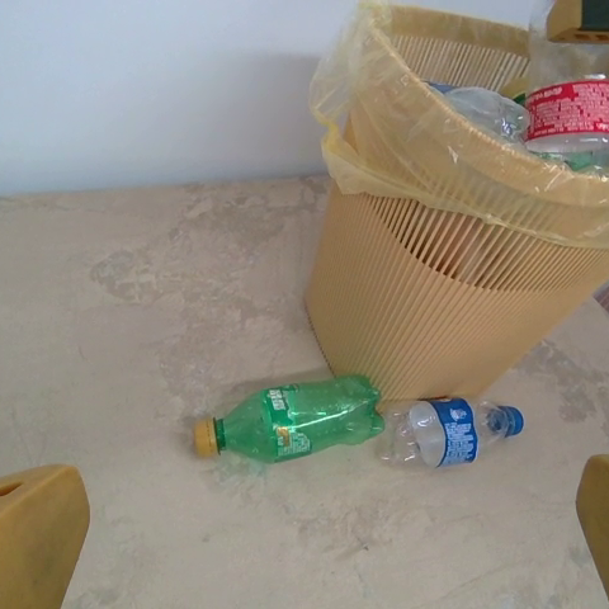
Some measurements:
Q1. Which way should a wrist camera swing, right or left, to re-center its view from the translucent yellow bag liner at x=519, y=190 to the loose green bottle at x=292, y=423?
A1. Left

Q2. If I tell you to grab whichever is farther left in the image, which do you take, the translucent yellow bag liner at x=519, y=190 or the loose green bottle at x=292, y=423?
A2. The loose green bottle

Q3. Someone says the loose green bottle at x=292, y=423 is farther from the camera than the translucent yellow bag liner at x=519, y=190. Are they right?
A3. Yes

